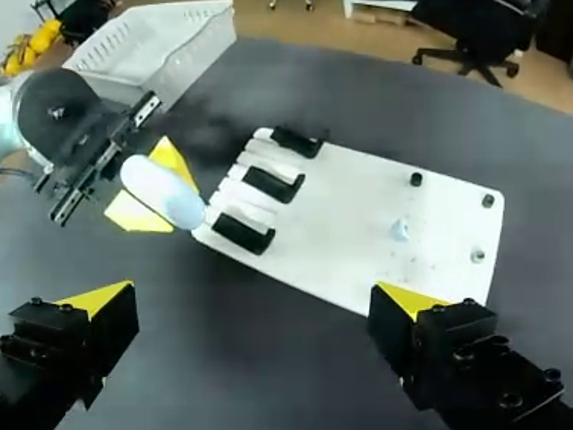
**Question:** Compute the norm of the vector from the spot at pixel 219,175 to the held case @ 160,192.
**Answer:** ~21.1cm

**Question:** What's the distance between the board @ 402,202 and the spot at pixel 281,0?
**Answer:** ~235.7cm

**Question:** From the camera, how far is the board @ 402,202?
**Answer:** ~30.3cm

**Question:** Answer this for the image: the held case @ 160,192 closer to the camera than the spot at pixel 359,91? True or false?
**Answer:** true

